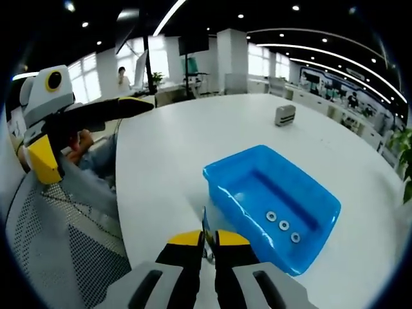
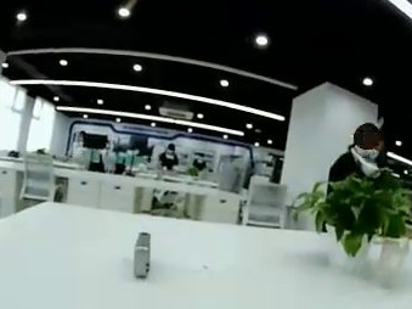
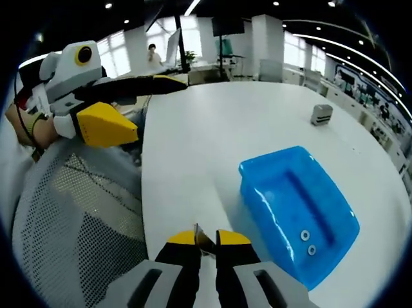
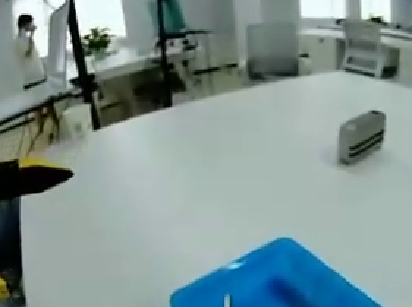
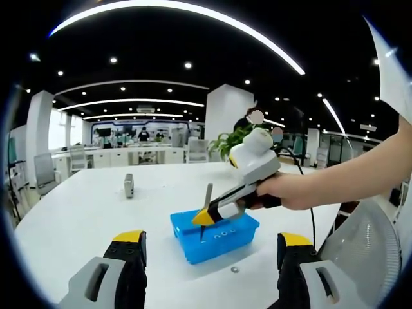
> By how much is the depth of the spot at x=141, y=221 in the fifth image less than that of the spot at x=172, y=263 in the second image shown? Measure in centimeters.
26.8 cm
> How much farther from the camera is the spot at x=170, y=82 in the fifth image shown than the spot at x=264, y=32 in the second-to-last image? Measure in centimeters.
56.0 cm
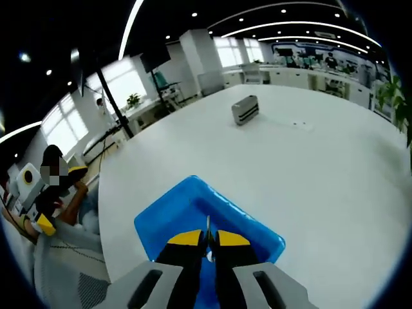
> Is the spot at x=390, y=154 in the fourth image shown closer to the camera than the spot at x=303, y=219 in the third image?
No
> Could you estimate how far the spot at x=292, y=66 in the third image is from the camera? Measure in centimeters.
Approx. 321.6 cm
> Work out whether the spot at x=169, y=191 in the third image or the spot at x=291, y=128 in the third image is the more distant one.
The spot at x=291, y=128 in the third image
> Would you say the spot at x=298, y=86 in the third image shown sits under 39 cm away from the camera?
No
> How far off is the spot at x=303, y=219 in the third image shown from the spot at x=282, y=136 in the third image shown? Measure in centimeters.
Approx. 20.4 cm
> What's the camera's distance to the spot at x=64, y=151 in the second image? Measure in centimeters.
Approx. 583.8 cm
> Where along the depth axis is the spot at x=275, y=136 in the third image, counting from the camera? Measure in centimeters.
Approx. 28.2 cm
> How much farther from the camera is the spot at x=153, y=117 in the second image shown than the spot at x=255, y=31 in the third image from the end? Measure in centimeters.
302.5 cm
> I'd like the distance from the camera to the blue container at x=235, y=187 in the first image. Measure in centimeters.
Approx. 21.1 cm
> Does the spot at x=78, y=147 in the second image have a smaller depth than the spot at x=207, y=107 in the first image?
No
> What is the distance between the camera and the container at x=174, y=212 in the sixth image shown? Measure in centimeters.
Approx. 21.0 cm
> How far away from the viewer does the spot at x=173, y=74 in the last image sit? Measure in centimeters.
Approx. 352.2 cm
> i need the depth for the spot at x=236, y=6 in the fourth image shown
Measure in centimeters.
Approx. 401.1 cm
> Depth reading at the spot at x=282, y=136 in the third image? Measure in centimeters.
Approx. 28.3 cm
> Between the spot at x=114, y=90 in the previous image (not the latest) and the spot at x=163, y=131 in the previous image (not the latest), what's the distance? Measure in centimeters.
Approx. 253.5 cm
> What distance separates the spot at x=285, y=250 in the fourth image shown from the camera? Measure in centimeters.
Approx. 25.9 cm
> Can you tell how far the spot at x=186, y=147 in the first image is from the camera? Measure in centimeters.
Approx. 31.4 cm
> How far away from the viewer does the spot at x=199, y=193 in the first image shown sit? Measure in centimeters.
Approx. 20.9 cm
